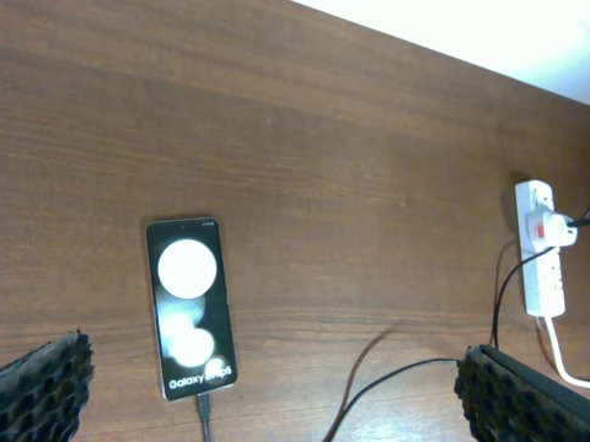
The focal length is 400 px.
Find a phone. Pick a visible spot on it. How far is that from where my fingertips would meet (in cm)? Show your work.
Where the fingertips would meet: at (279, 363), depth ~ 9.5 cm
Phone: at (182, 240), depth ~ 39.0 cm
Forward = object depth - fingertip depth = 39.0 - 9.5 = 29.5 cm
Right of the fingertips ~ -9.7 cm
Down from the fingertips ~ -1.6 cm
Distance = sqrt(forward**2 + right**2 + down**2) = sqrt(29.5**2 + (-9.7)**2 + (-1.6)**2) = 31.1 cm
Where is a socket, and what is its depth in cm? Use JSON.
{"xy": [543, 286], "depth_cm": 59.0}
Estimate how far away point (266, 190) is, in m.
0.446
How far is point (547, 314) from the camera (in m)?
0.586
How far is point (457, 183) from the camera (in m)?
0.584
